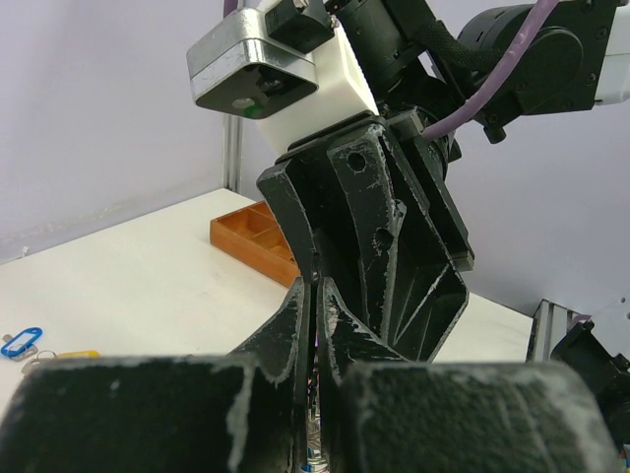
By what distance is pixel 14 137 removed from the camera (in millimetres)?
547

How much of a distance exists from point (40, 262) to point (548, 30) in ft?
2.247

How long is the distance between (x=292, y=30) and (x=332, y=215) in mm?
80

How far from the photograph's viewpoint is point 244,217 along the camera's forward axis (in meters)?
0.737

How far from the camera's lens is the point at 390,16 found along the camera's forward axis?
20.2cm

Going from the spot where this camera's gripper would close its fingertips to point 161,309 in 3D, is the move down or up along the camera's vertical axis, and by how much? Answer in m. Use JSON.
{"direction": "down", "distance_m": 0.084}

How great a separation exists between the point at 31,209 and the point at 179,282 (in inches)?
10.41

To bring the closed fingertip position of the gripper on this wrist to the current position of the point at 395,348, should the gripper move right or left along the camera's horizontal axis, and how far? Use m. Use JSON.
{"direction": "right", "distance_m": 0.034}

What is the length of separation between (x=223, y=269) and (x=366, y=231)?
0.512 m

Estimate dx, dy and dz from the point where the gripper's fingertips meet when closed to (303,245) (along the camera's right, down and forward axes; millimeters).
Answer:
(-6, -15, 29)

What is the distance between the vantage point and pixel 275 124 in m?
0.176

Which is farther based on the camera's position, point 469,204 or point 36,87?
point 469,204

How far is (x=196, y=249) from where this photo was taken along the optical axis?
67.4cm

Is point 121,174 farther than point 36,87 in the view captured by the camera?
Yes

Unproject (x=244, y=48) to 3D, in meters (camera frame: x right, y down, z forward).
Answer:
(-0.027, -0.066, 0.134)

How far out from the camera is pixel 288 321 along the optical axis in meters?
0.099

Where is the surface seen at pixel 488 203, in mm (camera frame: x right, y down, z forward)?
(298, -57, 680)

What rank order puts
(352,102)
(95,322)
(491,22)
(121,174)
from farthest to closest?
1. (121,174)
2. (95,322)
3. (491,22)
4. (352,102)

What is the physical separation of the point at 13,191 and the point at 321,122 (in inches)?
24.06

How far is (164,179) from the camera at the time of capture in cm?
80.2

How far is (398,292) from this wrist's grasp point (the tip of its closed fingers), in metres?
0.043

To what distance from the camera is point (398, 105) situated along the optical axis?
216 mm

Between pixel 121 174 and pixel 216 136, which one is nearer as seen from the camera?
pixel 121 174

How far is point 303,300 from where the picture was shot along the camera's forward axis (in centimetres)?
11.7

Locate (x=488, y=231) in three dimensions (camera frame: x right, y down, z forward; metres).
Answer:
(0.305, -0.009, 0.695)

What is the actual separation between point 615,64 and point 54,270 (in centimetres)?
68.2

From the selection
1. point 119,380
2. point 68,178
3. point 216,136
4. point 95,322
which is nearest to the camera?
point 119,380
